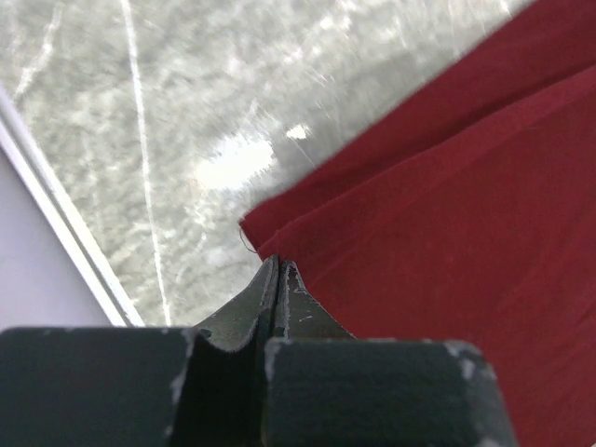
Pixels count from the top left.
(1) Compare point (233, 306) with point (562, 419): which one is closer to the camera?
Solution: Point (233, 306)
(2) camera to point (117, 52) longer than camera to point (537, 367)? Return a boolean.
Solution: False
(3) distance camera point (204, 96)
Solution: 10.3 inches
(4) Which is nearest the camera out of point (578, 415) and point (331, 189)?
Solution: Point (331, 189)
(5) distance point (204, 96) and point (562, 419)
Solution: 15.9 inches
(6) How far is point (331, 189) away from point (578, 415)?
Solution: 11.8 inches
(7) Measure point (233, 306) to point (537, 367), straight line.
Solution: 12.7 inches
